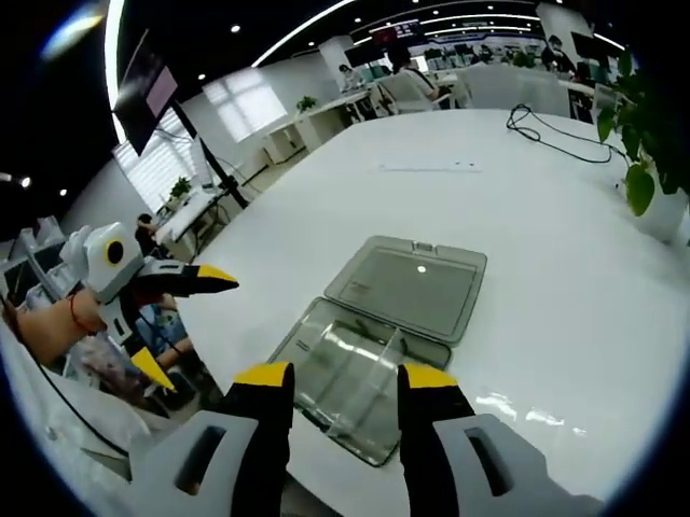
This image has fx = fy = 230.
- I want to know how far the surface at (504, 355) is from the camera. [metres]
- 0.170 metres
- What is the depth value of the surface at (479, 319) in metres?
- 0.209 metres
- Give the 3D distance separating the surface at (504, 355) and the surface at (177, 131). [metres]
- 5.451 metres
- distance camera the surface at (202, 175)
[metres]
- 0.776 metres
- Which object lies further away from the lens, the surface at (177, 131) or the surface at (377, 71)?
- the surface at (177, 131)
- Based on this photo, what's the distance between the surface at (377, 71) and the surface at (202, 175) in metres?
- 3.187 metres
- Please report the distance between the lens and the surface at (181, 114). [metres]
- 0.605 metres
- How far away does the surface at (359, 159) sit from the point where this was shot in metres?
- 0.643 metres
